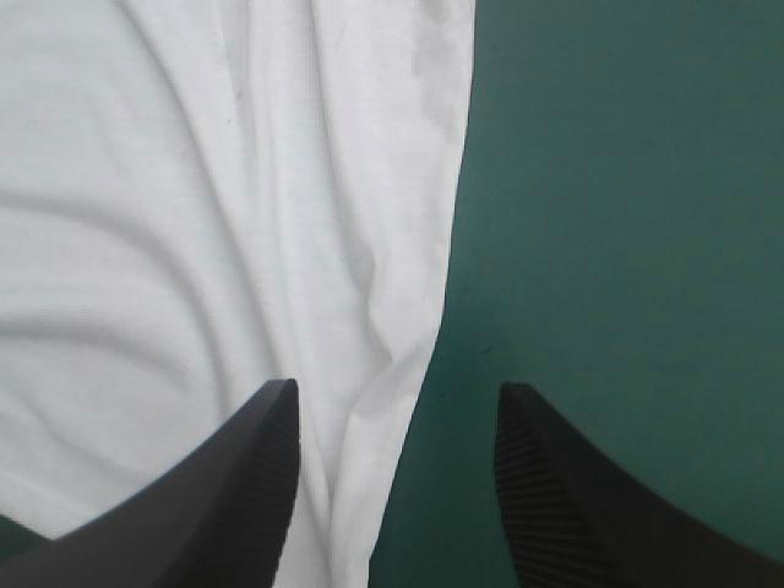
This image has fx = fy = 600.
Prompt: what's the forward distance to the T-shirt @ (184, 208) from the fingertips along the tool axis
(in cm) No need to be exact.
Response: ~20 centimeters

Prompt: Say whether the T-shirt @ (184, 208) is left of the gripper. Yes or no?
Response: Yes

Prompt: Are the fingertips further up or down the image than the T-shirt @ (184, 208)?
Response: Down

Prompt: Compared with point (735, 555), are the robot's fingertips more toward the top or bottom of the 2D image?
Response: Top

